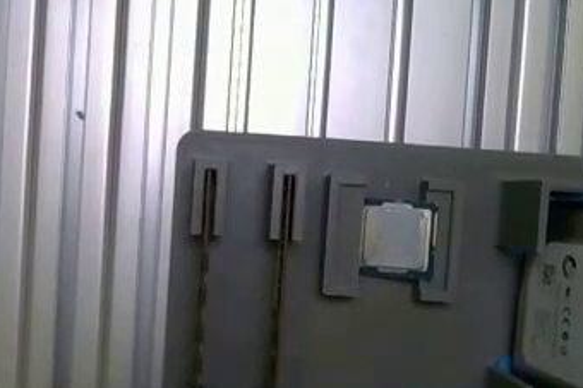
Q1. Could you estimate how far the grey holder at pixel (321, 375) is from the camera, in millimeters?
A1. Looks like 331 millimeters.

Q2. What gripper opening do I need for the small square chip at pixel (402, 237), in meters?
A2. 0.033 meters

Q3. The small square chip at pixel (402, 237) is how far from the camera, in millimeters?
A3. That's 322 millimeters.

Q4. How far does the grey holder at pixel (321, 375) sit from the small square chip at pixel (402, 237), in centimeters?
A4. I'd say 7.7 centimeters.

